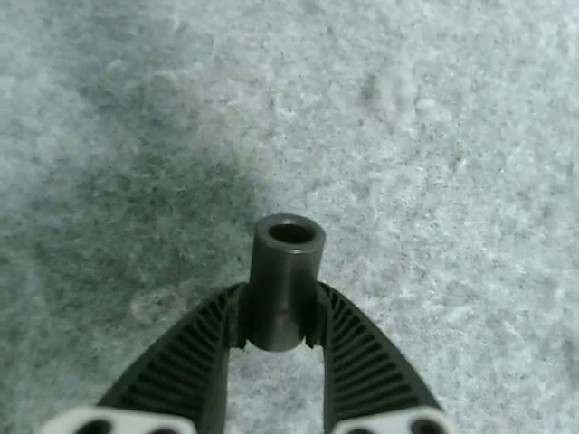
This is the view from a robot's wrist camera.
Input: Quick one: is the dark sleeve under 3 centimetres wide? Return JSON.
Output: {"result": true}
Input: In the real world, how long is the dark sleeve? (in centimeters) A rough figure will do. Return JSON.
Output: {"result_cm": 4}
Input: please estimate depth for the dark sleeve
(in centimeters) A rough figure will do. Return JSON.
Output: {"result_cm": 11}
